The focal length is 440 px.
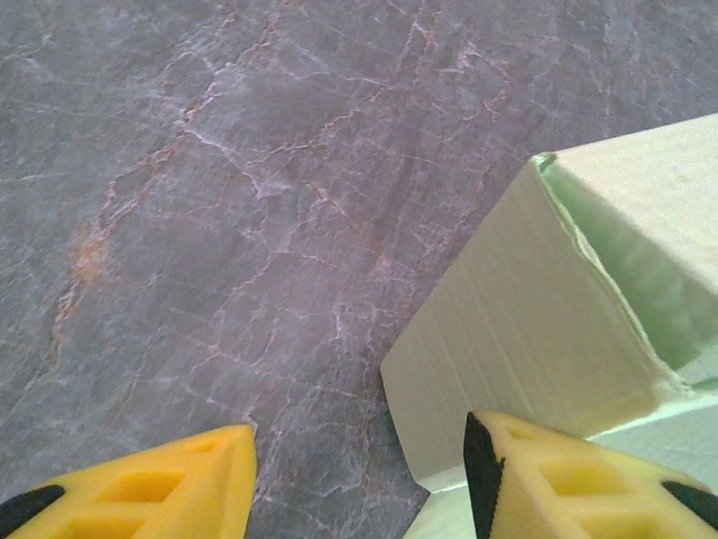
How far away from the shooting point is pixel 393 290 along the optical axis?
0.170 m

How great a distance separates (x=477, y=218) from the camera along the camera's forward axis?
196 millimetres

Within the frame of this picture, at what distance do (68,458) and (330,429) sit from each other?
0.075 m

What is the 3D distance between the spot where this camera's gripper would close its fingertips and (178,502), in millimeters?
42

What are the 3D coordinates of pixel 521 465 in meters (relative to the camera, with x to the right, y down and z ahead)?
(0.026, 0.030, 0.067)

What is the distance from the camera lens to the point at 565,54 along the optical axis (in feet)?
0.871

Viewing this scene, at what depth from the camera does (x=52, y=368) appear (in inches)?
5.03

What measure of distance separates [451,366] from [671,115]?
0.874ft

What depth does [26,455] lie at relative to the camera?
118 mm

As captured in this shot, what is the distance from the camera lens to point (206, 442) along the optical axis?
0.264 ft

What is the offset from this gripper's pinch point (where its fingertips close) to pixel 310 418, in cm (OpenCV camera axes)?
(-1.5, 1.3, 5.0)

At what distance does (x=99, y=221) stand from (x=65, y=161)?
27mm

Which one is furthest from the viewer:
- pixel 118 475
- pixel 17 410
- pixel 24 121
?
pixel 24 121

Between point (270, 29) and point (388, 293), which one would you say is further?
point (270, 29)

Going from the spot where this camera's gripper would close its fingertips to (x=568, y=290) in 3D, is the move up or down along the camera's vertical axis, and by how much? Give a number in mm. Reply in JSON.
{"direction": "up", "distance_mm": 31}

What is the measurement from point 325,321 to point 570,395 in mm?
94

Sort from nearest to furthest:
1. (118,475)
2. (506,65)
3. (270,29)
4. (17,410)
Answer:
(118,475) → (17,410) → (270,29) → (506,65)

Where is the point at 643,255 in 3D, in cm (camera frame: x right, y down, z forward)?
(4.3, -0.2, 6.5)

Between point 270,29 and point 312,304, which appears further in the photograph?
point 270,29

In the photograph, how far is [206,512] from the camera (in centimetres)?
6.7

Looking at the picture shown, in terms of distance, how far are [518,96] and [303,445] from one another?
0.207 metres

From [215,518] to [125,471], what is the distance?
0.054 feet

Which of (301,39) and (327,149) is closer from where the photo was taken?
(327,149)

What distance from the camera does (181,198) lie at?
0.159 metres

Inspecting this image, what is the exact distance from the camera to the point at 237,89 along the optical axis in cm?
18.5

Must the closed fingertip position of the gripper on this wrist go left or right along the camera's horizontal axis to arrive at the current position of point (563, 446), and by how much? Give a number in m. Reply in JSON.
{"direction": "right", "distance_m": 0.034}

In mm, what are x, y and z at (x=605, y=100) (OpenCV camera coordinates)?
(149, -101, 259)
